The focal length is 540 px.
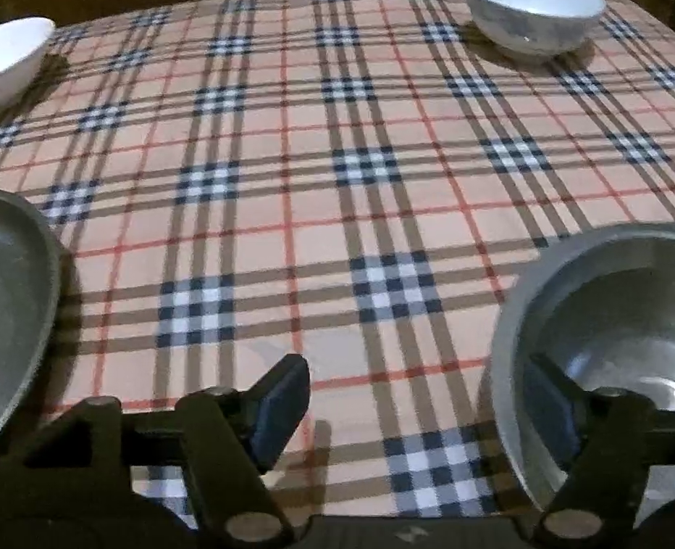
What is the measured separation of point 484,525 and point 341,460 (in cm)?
15.7

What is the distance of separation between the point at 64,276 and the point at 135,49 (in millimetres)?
295

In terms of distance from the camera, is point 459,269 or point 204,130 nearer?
point 459,269

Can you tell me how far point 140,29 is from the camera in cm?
51.5

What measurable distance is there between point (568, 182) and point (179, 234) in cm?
24.3

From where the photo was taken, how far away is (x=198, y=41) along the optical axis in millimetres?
478

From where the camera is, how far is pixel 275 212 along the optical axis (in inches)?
12.31

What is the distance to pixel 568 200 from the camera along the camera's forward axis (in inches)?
12.13

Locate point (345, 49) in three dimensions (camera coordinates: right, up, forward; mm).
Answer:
(3, 201, 458)

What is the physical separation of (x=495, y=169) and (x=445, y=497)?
8.43 inches

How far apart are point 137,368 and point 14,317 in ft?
0.29

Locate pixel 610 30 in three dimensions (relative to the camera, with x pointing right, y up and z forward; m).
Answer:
(0.285, 0.260, 0.478)

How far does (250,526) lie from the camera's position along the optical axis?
6.7 centimetres

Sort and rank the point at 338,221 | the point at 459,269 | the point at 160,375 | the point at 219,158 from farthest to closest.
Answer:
the point at 219,158 → the point at 338,221 → the point at 459,269 → the point at 160,375

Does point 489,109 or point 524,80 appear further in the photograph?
point 524,80

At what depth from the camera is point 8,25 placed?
44.7 cm

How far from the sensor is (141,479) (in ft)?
0.68

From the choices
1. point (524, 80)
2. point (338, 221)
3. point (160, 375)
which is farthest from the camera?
point (524, 80)

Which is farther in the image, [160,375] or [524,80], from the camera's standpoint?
[524,80]

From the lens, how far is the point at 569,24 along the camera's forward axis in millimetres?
375

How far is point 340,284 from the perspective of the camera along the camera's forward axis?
273mm

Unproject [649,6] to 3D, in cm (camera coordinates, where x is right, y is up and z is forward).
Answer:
(51.8, 45.5, 72.3)

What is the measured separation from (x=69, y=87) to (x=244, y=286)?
1.048 ft
